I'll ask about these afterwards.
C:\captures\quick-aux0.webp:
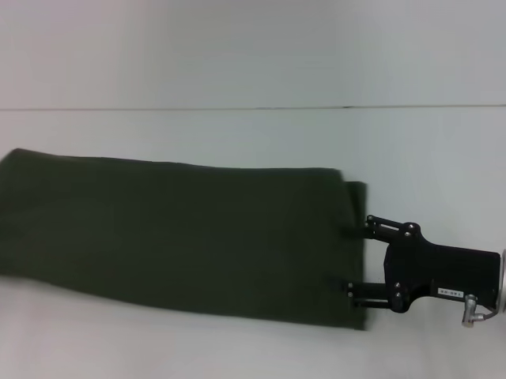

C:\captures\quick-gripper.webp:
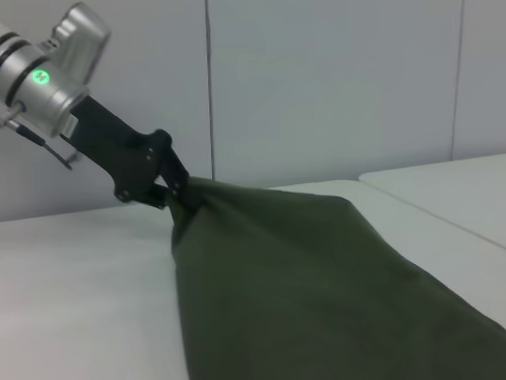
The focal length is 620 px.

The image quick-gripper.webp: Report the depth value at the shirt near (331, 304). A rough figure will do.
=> 48 centimeters
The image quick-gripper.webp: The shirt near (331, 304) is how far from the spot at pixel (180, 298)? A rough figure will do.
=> 13 centimeters
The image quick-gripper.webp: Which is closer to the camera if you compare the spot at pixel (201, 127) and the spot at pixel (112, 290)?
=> the spot at pixel (112, 290)
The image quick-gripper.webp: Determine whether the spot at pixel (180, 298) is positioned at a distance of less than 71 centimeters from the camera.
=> yes
